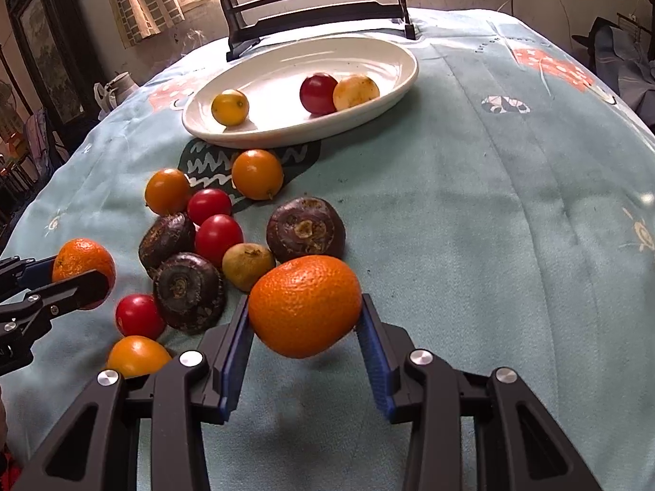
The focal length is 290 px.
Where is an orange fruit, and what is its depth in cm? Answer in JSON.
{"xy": [304, 303], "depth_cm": 9.5}
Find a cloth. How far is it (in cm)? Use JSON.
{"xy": [519, 224], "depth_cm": 13.7}
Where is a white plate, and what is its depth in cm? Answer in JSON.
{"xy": [269, 77], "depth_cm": 35.7}
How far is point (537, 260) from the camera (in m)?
0.119
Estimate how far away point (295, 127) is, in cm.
19.9
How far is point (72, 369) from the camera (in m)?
0.142
